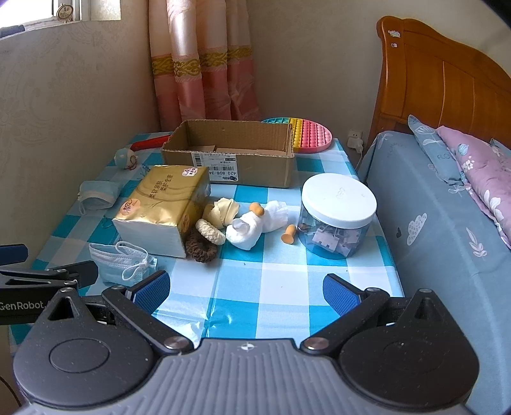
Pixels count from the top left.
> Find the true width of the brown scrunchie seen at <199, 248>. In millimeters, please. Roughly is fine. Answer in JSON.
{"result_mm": 41}
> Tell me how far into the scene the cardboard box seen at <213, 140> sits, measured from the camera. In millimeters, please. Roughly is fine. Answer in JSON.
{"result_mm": 492}
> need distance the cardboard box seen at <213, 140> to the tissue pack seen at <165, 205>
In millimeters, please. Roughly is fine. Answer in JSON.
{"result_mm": 261}
